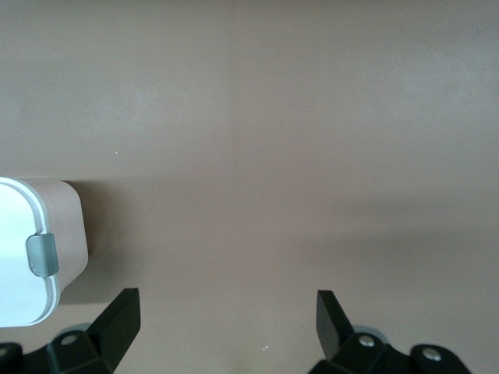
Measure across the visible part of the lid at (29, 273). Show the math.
Actual span ≈ 21.3 cm
Edges: (29, 186), (29, 324)
Span in the image = 324 - 186 = 138 px
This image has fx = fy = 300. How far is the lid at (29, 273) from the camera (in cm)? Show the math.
Depth = focal length × actual span / span in the image = 300 × 21.3 / 138 = 46.3 cm
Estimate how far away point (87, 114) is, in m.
0.558
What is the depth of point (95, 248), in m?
0.600
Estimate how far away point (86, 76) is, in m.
0.546
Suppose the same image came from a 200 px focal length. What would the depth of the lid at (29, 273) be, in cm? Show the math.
Depth = focal length × actual span / span in the image = 200 × 21.3 / 138 = 30.9 cm
